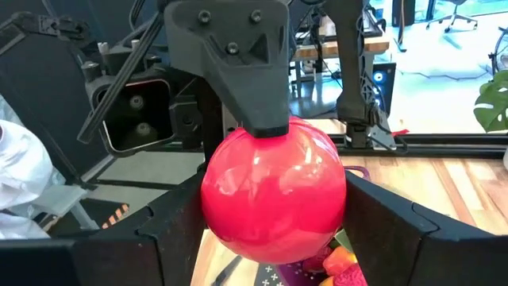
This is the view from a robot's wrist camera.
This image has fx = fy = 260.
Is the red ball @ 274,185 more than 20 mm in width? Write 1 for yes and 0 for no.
1

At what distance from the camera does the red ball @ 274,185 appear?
8.1 cm

